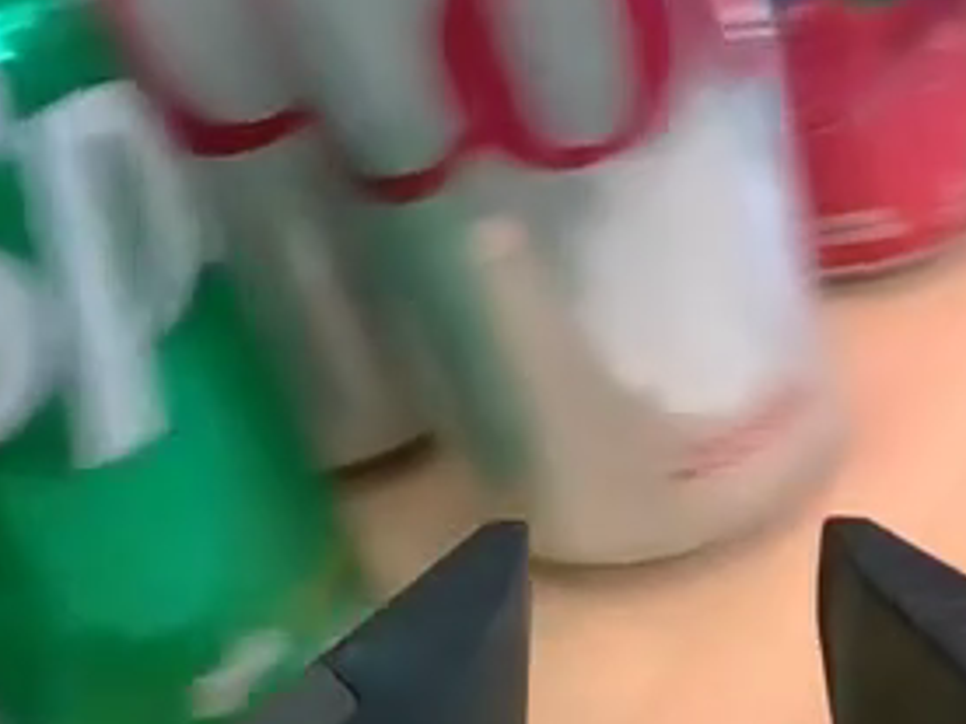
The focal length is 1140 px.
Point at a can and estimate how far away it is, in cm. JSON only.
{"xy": [540, 68], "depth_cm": 13.4}
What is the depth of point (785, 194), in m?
0.159
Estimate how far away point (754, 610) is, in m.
0.161
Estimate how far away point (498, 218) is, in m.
0.145
